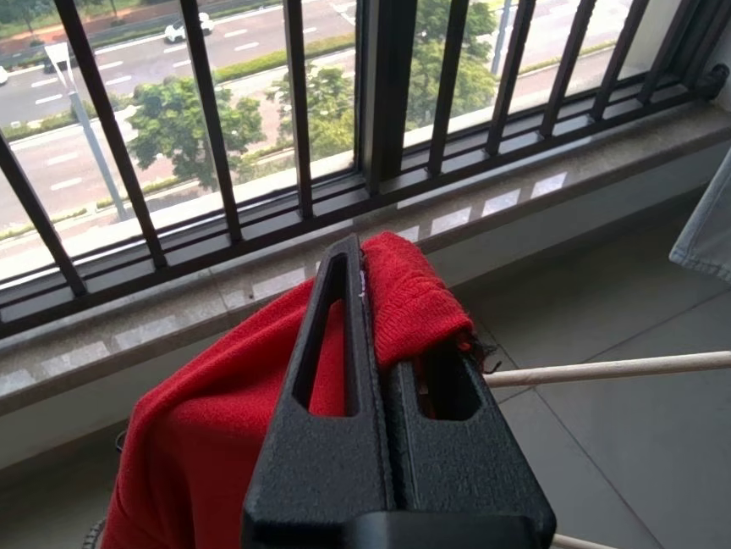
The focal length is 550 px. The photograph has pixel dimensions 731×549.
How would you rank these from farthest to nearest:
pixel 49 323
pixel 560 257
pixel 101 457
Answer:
pixel 560 257, pixel 101 457, pixel 49 323

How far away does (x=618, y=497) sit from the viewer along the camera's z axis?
3.014 ft

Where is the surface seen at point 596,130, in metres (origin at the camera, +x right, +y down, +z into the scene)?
(0.409, -0.259, 1.024)

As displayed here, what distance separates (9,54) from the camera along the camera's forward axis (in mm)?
530

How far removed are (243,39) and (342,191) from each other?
303 mm

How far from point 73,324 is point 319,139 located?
457mm

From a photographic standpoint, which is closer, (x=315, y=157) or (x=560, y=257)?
(x=315, y=157)

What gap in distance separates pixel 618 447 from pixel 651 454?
0.053 metres

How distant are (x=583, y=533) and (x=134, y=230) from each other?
0.832 metres

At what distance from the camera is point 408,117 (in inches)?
35.03

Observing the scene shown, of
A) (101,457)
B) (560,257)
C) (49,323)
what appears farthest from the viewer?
(560,257)

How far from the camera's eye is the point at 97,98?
0.587 meters

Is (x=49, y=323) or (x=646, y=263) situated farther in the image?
(x=646, y=263)

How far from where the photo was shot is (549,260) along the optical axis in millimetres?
1170

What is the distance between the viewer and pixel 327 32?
2.370 ft

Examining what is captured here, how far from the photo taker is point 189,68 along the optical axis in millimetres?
639

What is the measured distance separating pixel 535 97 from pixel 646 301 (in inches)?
18.90

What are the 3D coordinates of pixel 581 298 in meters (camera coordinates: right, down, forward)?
(0.432, 0.047, 1.155)

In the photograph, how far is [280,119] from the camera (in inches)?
30.07

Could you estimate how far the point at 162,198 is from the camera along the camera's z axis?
759 mm

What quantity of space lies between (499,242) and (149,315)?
0.612 meters

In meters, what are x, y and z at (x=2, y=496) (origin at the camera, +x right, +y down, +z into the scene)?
(-0.590, 0.361, 0.844)

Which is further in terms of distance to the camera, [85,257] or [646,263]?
[646,263]
